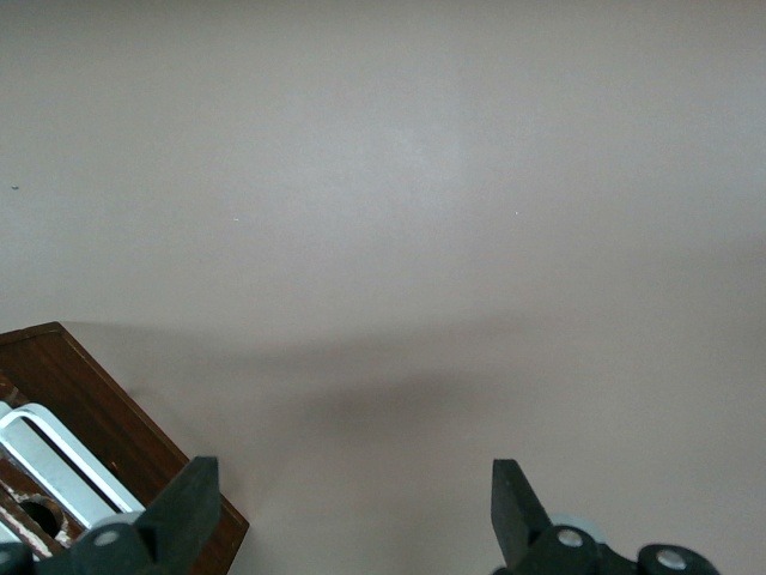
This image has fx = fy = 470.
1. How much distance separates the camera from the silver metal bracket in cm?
42.1 centimeters
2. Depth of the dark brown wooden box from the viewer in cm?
50.9 centimeters
